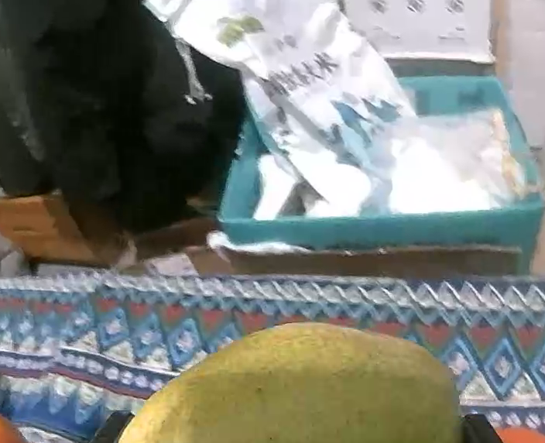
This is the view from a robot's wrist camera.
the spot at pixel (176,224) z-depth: 88.6 cm
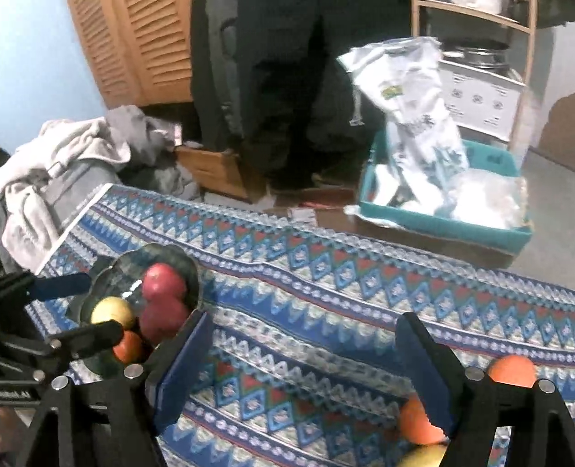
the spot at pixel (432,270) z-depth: 34.6 cm
